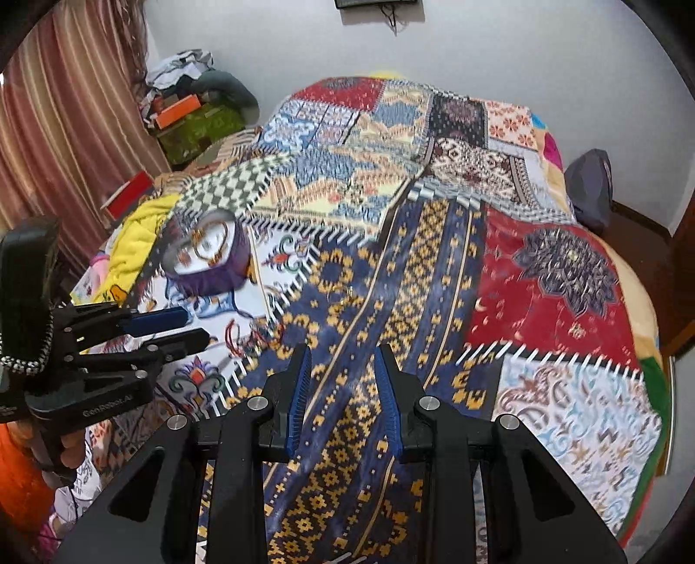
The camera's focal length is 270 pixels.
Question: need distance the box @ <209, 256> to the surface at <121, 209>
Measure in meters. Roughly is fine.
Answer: I'd say 1.14 m.

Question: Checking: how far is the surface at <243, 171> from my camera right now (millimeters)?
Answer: Close to 348 mm.

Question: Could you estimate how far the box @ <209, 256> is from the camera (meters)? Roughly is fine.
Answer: 0.25 m from the camera.

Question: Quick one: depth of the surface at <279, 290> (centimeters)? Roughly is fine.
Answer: Close to 24 cm.

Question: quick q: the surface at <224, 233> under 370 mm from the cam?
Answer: Yes.

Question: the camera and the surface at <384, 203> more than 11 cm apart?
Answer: Yes.

